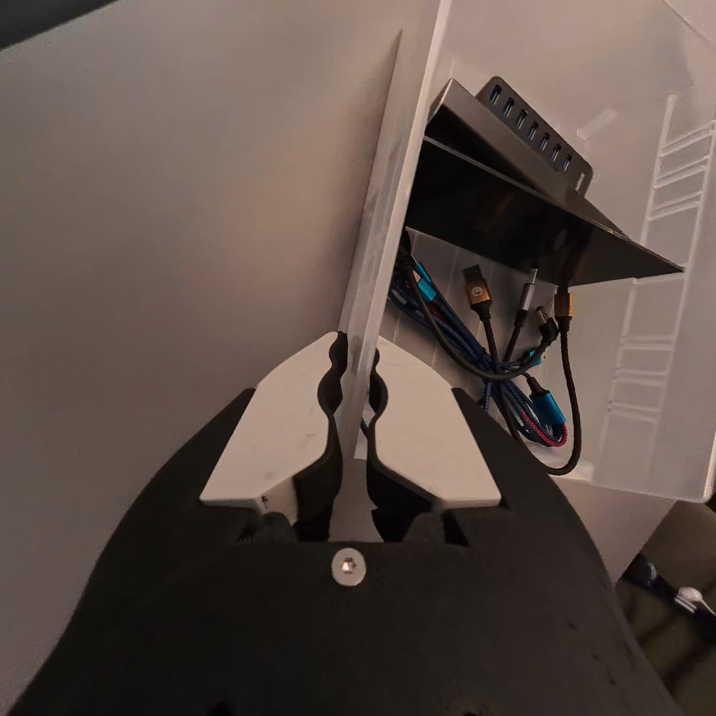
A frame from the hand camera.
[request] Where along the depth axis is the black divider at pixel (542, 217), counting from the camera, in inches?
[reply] 6.5
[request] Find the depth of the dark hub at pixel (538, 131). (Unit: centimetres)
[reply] 20.2
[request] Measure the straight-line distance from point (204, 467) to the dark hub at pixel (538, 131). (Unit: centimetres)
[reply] 27.2
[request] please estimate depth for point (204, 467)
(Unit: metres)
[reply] 0.071
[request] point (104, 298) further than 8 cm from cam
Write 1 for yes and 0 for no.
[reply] 1
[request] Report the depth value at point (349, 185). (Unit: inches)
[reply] 7.9
